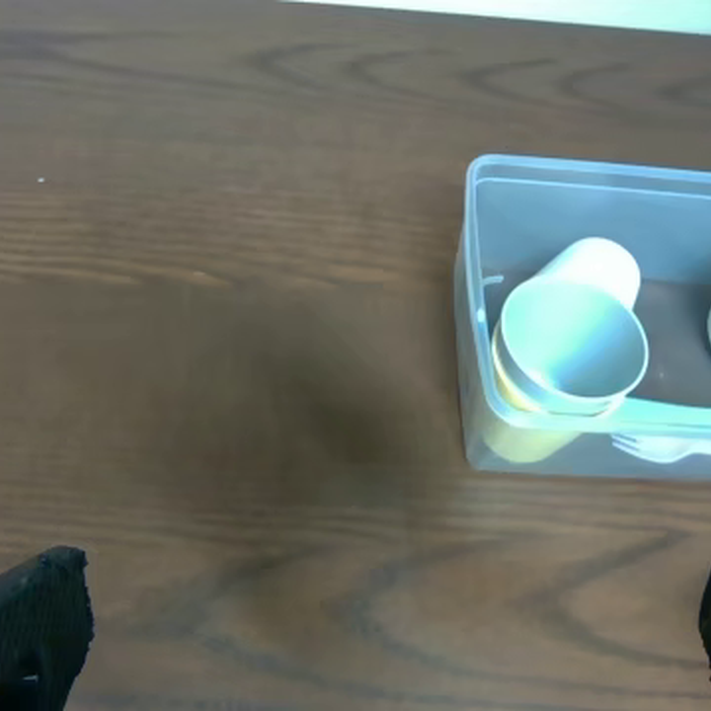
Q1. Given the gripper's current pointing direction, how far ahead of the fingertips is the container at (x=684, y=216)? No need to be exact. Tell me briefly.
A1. 36 cm along the approach axis.

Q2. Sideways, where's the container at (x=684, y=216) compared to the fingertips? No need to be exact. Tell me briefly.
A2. Close to 20 cm to the right.

